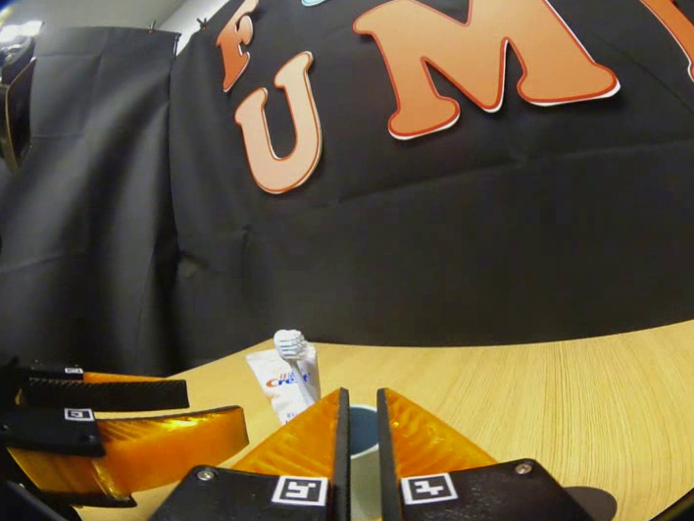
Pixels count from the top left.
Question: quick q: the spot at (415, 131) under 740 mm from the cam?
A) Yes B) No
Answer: A)

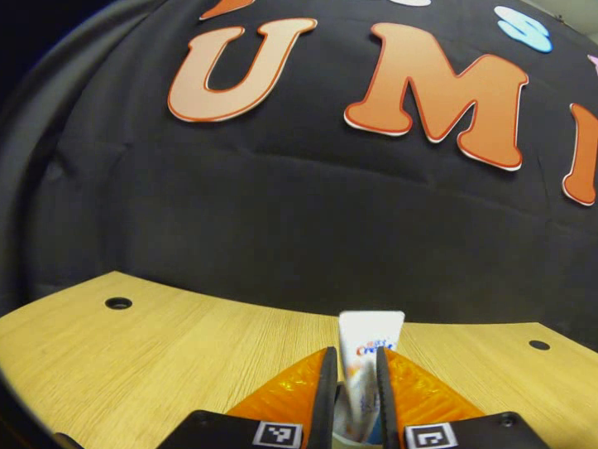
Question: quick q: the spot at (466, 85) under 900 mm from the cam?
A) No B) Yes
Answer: B)

